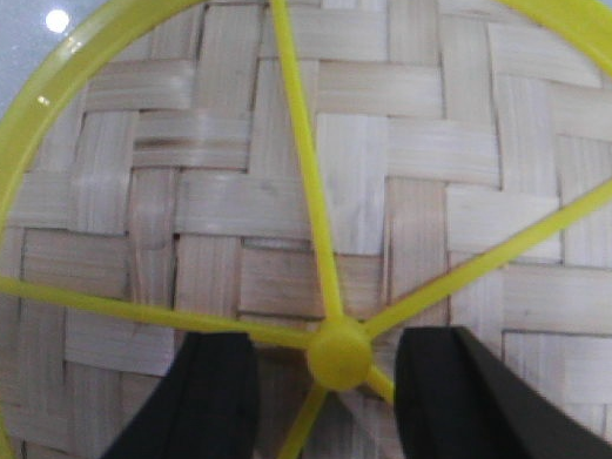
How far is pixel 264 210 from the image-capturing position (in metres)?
0.14

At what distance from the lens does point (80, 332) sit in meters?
0.15

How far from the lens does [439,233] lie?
13.7 cm

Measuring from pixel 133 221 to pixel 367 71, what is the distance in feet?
0.23

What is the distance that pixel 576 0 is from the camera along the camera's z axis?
15.2 cm

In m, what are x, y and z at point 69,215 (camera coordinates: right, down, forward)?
(-0.062, -0.004, 0.154)

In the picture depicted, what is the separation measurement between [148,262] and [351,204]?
53mm

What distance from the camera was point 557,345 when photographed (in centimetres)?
13.9

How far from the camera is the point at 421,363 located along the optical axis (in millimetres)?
101

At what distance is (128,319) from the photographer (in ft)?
0.48

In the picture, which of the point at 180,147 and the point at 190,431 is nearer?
the point at 190,431

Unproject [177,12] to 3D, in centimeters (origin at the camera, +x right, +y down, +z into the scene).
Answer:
(-3.5, -5.9, 15.7)

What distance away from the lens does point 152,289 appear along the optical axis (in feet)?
0.47

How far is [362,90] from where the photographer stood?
0.14m

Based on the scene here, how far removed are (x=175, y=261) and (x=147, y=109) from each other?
0.04 metres

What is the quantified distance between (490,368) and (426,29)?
9.2cm

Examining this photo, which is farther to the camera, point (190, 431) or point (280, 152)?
point (280, 152)

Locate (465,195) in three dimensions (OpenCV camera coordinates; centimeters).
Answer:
(3.9, -0.8, 13.9)

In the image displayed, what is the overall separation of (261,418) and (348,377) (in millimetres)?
27

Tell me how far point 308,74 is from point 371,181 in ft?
0.11

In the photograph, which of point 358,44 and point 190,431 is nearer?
point 190,431
